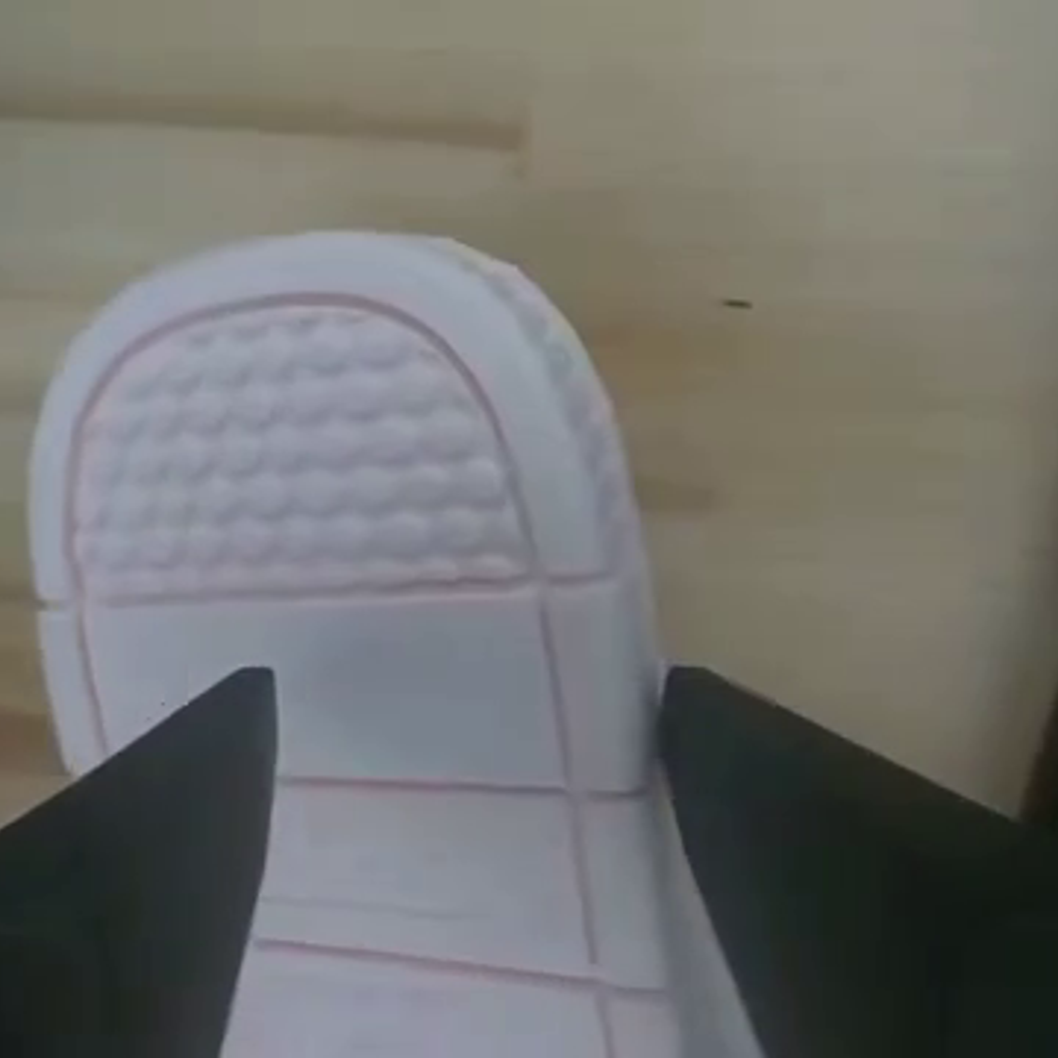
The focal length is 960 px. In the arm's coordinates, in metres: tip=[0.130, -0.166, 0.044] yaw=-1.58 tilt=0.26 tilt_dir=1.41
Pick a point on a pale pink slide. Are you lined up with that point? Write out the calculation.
Pale pink slide: pixel (330, 501)
Going straight down, the gripper lands at: (505, 645)
Offset right in the image ≈ -0.023 m
Offset up in the image ≈ 0.018 m
Image right, in the arm's axes = (cos(yaw), sin(yaw)) = (cos(-1.58), sin(-1.58)) = (-0.009, -1.000)
Image up, in the arm's axes = (-sin(yaw), cos(yaw)) = (1.000, -0.009)
Move = offset right × image right + offset up × image up = -0.023 × (-0.009, -1.000) + 0.018 × (1.000, -0.009) = (0.018, 0.023) m
New position = tip + move = (0.130, -0.166) + (0.018, 0.023) = (0.148, -0.143) m
Distance to move = √(0.018² + 0.023²) = 0.029 m
Lined up (within 0.02 m)? 0.029 ≥ 0.02, so no
